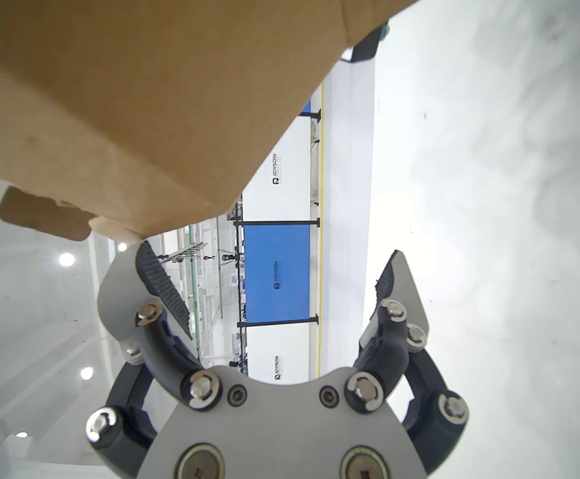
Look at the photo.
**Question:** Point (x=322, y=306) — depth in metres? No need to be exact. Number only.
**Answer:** 2.8

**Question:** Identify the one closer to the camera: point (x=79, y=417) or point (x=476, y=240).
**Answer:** point (x=476, y=240)

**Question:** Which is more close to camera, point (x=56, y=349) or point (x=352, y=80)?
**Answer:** point (x=352, y=80)

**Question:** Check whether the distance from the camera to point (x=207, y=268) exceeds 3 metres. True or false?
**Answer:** true

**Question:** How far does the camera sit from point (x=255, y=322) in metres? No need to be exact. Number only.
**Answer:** 3.0

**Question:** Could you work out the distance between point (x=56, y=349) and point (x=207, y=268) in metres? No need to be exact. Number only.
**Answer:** 3.5

